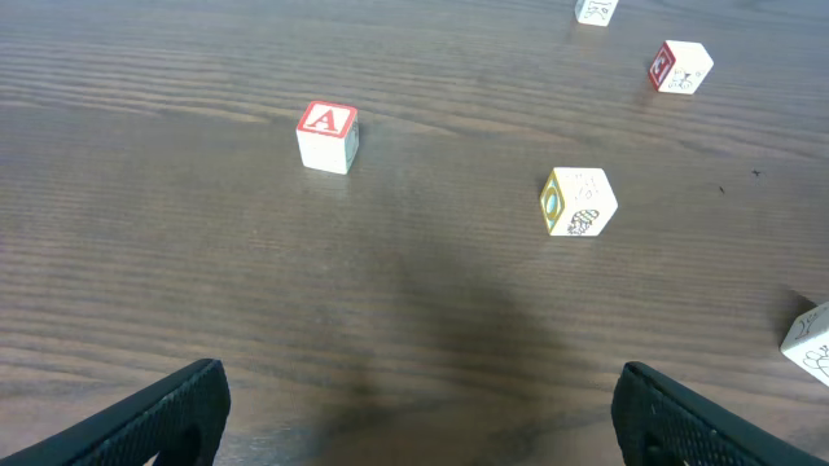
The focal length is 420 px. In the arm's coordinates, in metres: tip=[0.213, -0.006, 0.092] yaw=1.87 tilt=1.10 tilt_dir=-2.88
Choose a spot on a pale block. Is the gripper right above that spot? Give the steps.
Pale block: pixel (579, 205)
Where the gripper would land: (397, 457)
Gap right in the image ≈ 0.095 m
Gap up in the image ≈ 0.120 m
Image right, in the arm's axes = (cos(yaw), sin(yaw)) = (cos(1.87), sin(1.87)) = (-0.295, 0.956)
Image up, in the arm's axes = (-sin(yaw), cos(yaw)) = (-0.956, -0.295)
Move = gap right × image right + gap up × image up = 0.095 × (-0.295, 0.956) + 0.120 × (-0.956, -0.295) = (-0.143, 0.055) m
Goal = tip + move = (0.213, -0.006) + (-0.143, 0.055) = (0.070, 0.049) m
Length of the move = √((-0.143)² + 0.055²) = 0.153 m
Lined up (within 0.02 m)? 0.153 ≥ 0.02, so no
